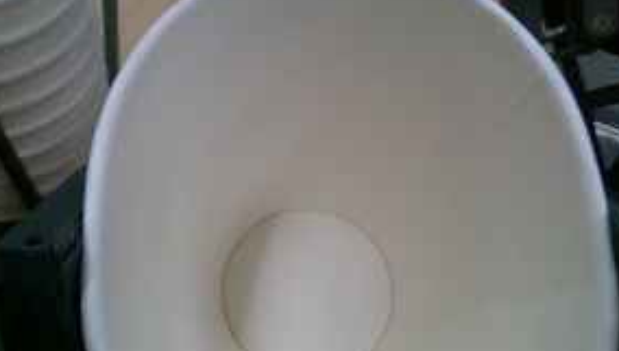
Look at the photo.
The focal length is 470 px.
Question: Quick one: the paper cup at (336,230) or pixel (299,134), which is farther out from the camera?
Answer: The paper cup at (336,230)

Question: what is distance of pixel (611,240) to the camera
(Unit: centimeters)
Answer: Approx. 7.8 cm

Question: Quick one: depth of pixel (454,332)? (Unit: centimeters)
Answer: Approx. 10.7 cm

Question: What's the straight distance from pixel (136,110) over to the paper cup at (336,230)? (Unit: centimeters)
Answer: Approx. 10.0 cm

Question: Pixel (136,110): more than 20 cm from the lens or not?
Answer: No

